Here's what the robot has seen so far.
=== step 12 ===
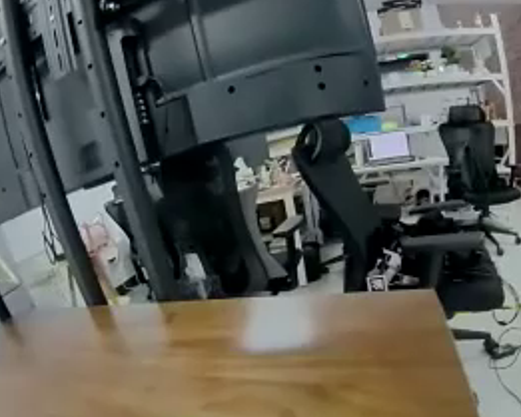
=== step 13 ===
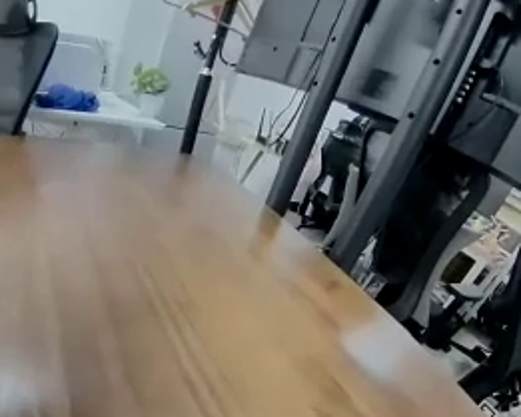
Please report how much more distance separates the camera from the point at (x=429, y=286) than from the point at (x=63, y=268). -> around 660 millimeters
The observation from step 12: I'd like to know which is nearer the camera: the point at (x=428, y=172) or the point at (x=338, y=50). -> the point at (x=338, y=50)
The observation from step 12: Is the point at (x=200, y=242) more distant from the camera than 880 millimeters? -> yes
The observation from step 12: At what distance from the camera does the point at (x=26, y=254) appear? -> around 1706 millimeters
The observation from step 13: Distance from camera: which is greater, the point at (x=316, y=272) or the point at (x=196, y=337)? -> the point at (x=316, y=272)
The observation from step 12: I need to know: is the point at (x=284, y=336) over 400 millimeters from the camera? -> no
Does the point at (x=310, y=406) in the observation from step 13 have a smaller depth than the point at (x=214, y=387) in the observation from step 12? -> yes
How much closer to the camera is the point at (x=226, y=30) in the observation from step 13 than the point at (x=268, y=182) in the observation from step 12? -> 1315 millimeters
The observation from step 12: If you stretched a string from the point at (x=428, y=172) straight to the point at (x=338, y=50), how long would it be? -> around 2702 millimeters
